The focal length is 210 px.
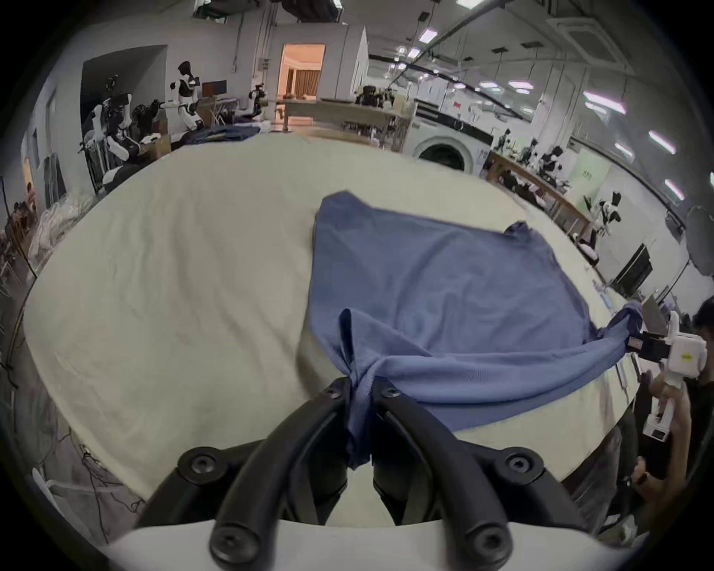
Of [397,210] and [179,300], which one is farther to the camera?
[397,210]

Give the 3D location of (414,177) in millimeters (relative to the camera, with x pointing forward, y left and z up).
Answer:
(582, -176, 335)

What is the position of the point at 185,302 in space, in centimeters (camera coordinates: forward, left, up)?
(17.8, 18.5, -1.8)

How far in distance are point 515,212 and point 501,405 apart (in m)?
0.796

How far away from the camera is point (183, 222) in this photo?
0.841 ft

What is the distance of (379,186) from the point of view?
45.6cm

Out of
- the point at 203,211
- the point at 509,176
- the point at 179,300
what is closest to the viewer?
the point at 179,300

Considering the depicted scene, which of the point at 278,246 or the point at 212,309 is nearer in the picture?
the point at 212,309

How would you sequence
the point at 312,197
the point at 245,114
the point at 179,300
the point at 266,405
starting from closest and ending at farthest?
the point at 266,405 → the point at 179,300 → the point at 312,197 → the point at 245,114

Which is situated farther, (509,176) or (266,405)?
(509,176)

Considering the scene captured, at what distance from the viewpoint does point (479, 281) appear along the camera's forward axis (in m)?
0.294

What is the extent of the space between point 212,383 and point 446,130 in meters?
1.537

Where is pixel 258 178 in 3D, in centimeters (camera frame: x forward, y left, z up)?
(38.6, 21.1, 23.1)

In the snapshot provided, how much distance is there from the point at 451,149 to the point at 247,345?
154.3 cm

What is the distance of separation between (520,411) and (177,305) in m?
0.386

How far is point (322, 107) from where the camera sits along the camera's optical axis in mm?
1048

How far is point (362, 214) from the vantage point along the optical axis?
1.091 feet

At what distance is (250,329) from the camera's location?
0.181 metres

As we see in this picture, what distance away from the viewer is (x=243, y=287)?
0.209 metres

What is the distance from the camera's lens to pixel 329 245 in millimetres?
274

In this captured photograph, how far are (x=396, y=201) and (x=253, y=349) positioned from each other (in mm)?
386

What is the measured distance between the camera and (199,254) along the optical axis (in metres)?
0.225

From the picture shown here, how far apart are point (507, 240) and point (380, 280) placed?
36.5 centimetres
